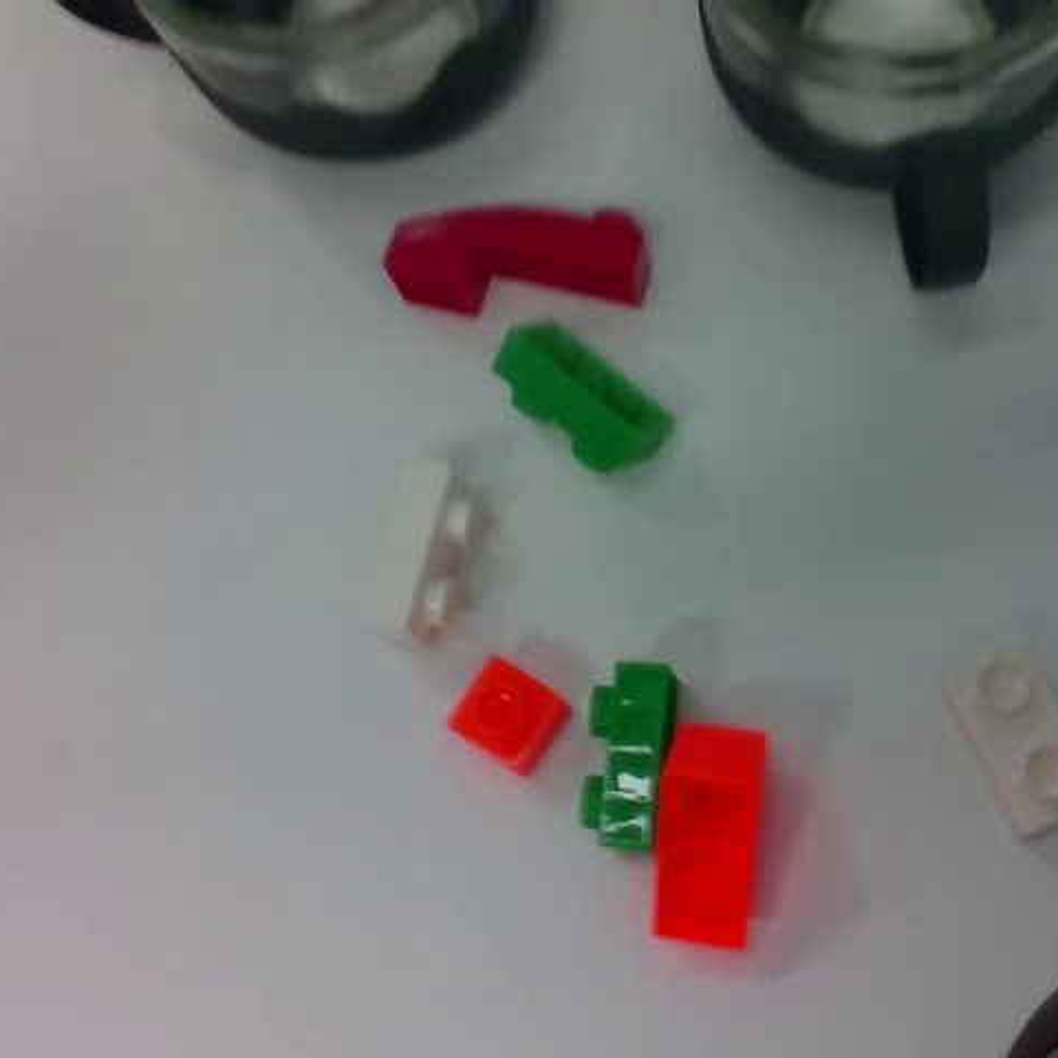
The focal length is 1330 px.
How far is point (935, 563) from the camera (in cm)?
24.4
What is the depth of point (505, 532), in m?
0.254
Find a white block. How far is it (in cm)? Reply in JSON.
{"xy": [999, 695], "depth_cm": 23.7}
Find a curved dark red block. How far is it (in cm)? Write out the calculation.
Position in the image: (446, 258)
Edge pixels: (384, 266), (646, 252)
Span in pixels = √((646 - 384)² + (266 - 252)²) = 262 px
Physical span ≈ 5.0 cm
Depth = focal length × physical span / span in pixels = 1330 × 5.0 / 262 = 25.4 cm
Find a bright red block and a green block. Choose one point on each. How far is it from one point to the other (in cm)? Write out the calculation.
Bright red block: pixel (510, 715), depth ≈ 23.6 cm
Green block: pixel (563, 384), depth ≈ 24.5 cm
Gap in the image plane ≈ 6.0 cm
Depth gap = 24.5 - 23.6 = 0.9 cm
Straight-line distance = √(gap in the image plane² + depth gap²) = √(6.0² + 0.9²) = 6.1 cm
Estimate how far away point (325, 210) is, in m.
0.276
